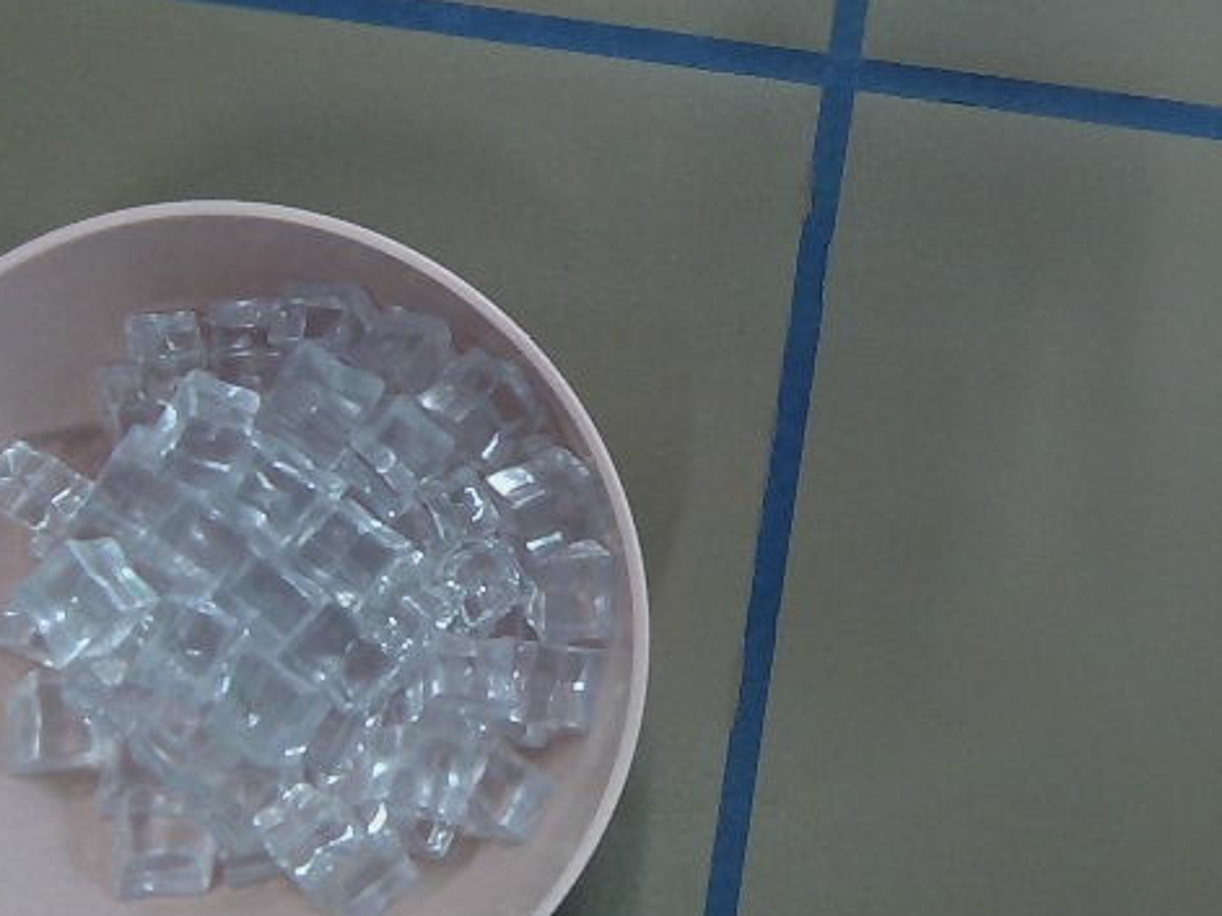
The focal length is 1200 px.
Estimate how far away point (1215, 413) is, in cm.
37.1
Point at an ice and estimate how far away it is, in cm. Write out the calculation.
Location: (50, 735)
Opposite edges: (55, 673), (55, 771)
Size in pixels = 771 − 673 = 98 px
True size ≈ 2.7 cm
Distance from the camera = focal length × true size / size in pixels = 1200 × 2.7 / 98 = 33.1 cm
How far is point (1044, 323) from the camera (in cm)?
37.1
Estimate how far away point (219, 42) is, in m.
0.373
